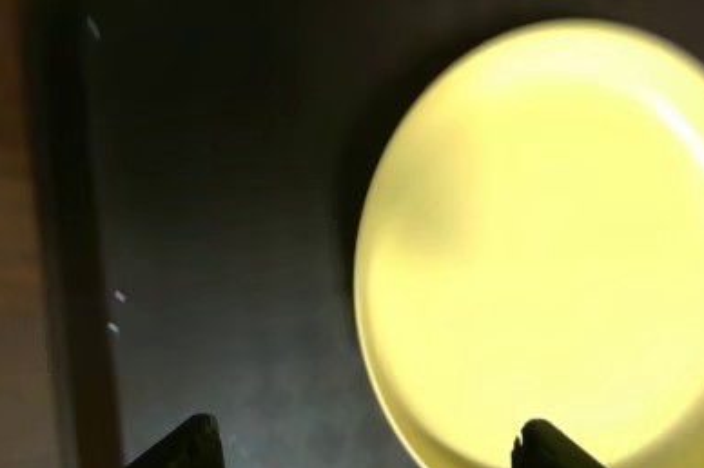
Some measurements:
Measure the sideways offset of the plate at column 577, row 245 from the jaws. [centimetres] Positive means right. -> +8.2
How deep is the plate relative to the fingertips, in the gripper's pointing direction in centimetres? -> 13.6
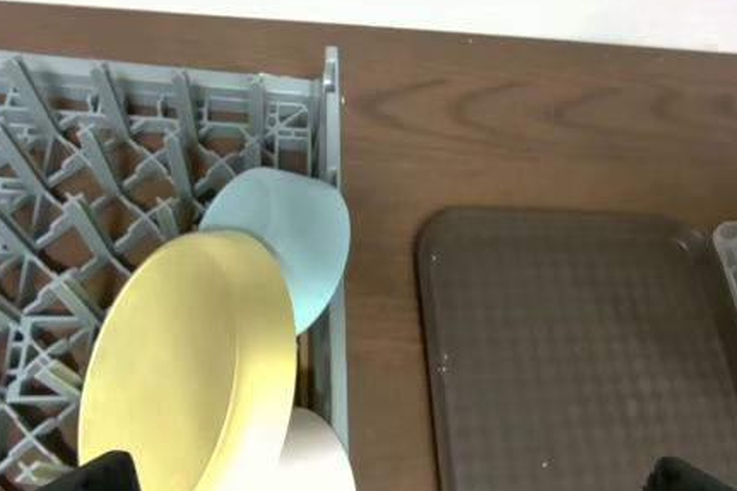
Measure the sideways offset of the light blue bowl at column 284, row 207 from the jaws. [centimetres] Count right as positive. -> -6.5
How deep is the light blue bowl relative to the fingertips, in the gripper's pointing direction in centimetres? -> 24.9
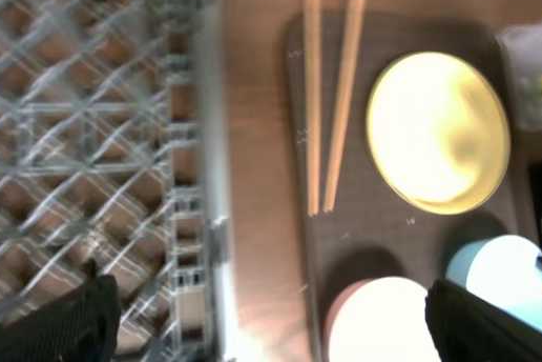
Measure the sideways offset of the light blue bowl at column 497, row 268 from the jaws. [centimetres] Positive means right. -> +24.4
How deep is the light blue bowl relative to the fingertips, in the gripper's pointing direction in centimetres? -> 21.7
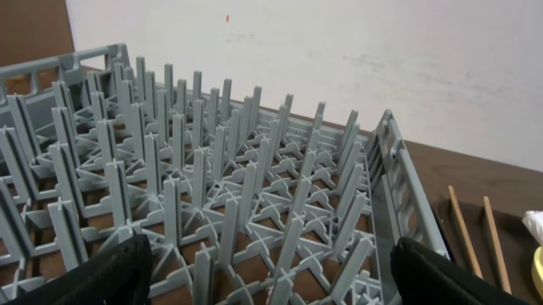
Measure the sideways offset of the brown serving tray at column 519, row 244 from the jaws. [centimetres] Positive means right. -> +33.3
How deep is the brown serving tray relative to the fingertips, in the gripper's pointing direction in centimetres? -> 20.7
